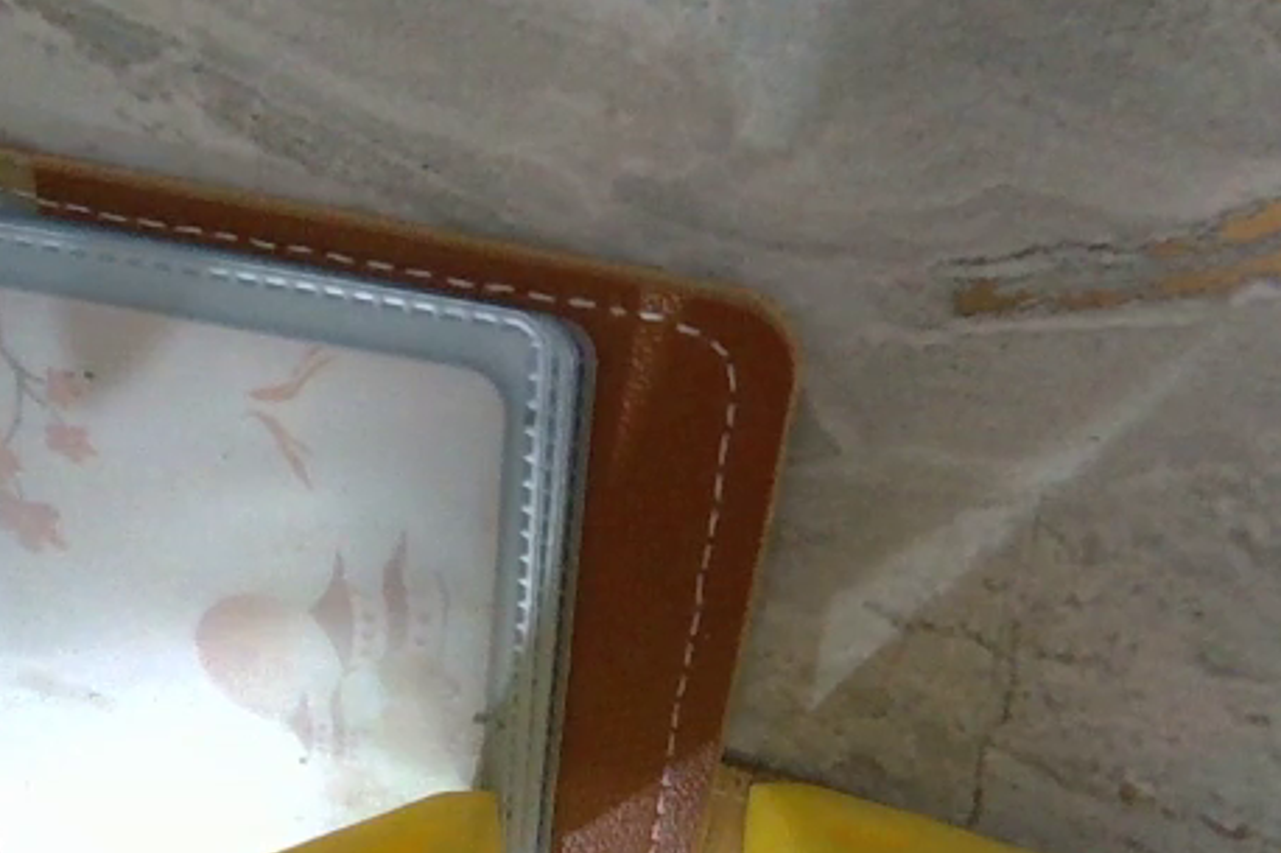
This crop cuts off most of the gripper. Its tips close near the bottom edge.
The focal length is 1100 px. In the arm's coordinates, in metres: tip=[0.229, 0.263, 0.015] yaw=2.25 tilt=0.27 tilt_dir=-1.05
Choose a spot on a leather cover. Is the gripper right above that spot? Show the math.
Leather cover: pixel (689, 353)
Going straight down, the gripper lands at: (638, 826)
Offset right in the image ≈ 0.004 m
Offset up in the image ≈ 0.043 m
Image right, in the arm's axes = (cos(yaw), sin(yaw)) = (cos(2.25), sin(2.25)) = (-0.628, 0.778)
Image up, in the arm's axes = (-sin(yaw), cos(yaw)) = (-0.778, -0.628)
Move = offset right × image right + offset up × image up = 0.004 × (-0.628, 0.778) + 0.043 × (-0.778, -0.628) = (-0.036, -0.024) m
Target = tip + move = (0.229, 0.263) + (-0.036, -0.024) = (0.193, 0.239) m
Distance to move = √((-0.036)² + (-0.024)²) = 0.043 m
Lined up (within 0.02 m)? 0.043 ≥ 0.02, so no
